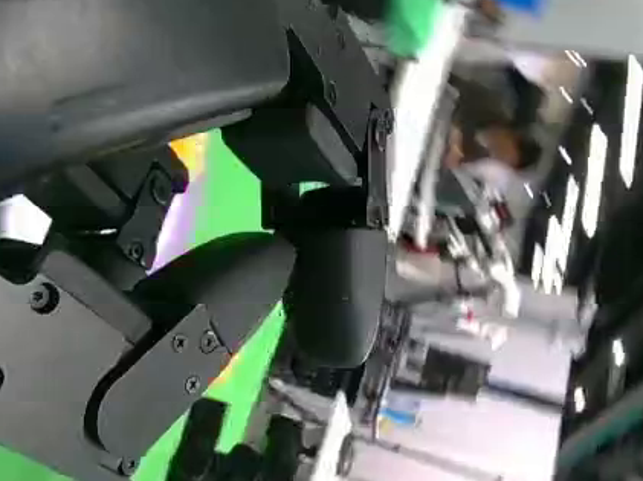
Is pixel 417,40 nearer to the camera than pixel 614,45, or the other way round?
Pixel 417,40
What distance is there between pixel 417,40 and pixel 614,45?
1.8ft
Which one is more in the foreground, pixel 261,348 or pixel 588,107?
Pixel 261,348
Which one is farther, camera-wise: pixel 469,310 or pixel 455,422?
Pixel 455,422
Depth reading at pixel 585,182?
18.2ft
